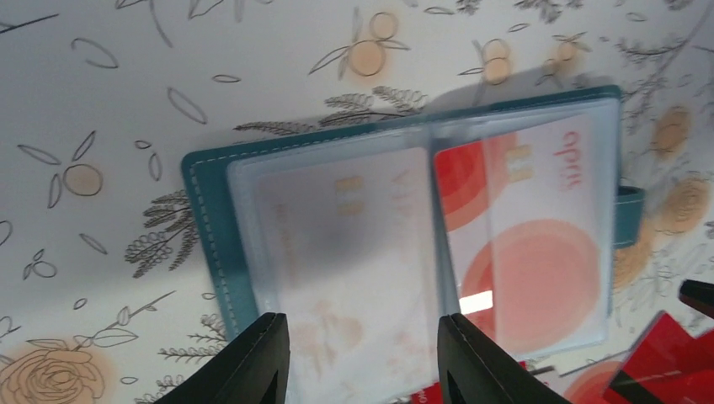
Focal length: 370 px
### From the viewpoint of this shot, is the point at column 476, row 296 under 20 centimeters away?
Yes

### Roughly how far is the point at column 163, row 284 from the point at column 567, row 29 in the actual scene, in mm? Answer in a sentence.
Taking depth into account, the point at column 163, row 284 and the point at column 567, row 29 are 162 millimeters apart.

